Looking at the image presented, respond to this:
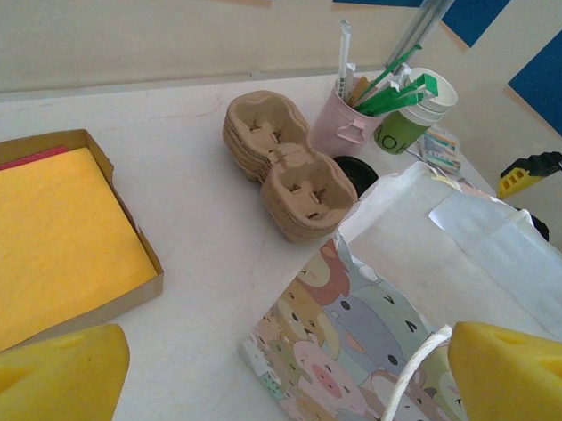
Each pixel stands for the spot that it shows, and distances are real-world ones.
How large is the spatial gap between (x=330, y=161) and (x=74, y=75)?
15.74 inches

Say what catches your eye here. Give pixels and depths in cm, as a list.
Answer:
- lidless green-and-white cup (415,123): 56.5 cm
- bag (370,300): 17.9 cm

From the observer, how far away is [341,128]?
0.517 metres

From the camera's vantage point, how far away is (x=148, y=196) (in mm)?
448

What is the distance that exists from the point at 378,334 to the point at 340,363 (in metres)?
0.049

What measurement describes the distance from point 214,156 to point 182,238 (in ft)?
0.477

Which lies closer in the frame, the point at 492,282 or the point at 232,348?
the point at 492,282

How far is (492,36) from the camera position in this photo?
692 mm

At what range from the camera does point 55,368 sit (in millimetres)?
68

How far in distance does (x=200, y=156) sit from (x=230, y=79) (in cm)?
21.4

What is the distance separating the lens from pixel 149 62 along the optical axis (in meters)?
0.560

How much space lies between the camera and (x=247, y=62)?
66.1 centimetres

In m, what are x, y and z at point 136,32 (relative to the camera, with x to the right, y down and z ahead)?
(-0.211, -0.261, 0.510)

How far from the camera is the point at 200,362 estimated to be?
1.192 ft

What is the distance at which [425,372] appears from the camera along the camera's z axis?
0.169 m

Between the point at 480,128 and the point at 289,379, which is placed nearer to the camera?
the point at 289,379

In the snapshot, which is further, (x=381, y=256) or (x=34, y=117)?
(x=34, y=117)

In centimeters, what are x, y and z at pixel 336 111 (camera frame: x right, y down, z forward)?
(8.1, -14.5, 51.2)
